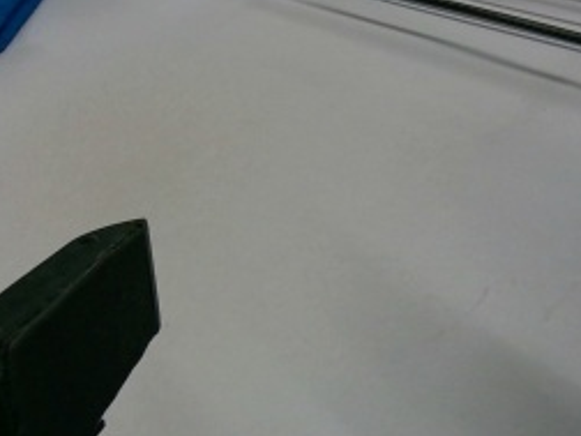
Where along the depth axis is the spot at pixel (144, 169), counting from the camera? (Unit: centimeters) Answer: Around 24.0 cm.
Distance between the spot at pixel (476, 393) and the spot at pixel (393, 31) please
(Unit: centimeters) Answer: Estimated: 18.8 cm.
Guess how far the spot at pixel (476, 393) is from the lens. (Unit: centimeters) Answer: Around 13.2 cm.
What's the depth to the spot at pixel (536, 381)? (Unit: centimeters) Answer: Depth: 12.8 cm.
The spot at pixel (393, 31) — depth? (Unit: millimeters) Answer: The spot at pixel (393, 31) sits about 252 mm away.
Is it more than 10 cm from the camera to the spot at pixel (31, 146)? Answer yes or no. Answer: Yes.
